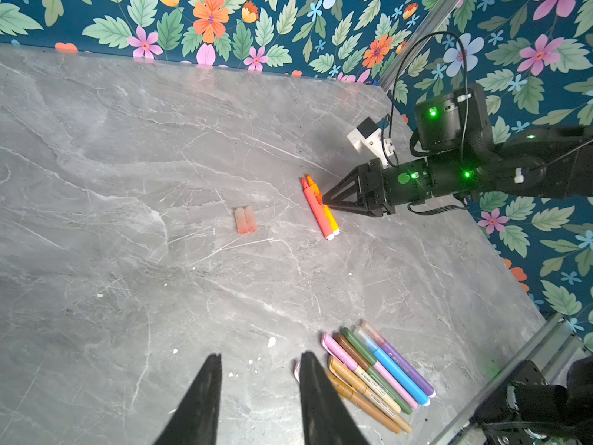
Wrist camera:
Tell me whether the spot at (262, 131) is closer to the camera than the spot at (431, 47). Yes.
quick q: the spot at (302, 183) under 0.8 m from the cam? Yes.
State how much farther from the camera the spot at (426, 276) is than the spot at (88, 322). The depth of the spot at (426, 276) exceeds that of the spot at (88, 322) by 0.282 m.
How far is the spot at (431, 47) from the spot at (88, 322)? The distance of the spot at (431, 47) from the spot at (88, 322) is about 0.986 m.
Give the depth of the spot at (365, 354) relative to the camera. The distance between the lens and the spot at (365, 354) is 0.368 m.
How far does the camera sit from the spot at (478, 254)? From where the picture was taken, the spot at (478, 254) is about 0.637 m away.
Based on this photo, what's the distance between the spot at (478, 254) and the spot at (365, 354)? The 3D distance between the spot at (478, 254) and the spot at (365, 354) comes to 0.429 m.
